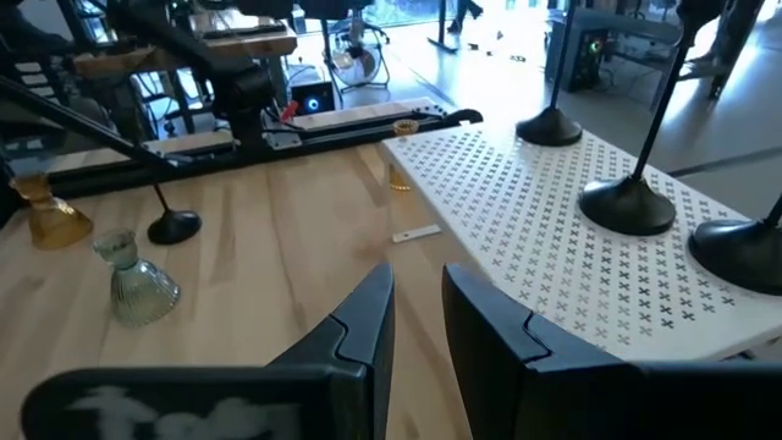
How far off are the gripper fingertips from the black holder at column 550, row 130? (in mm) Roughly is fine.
358 millimeters, roughly.
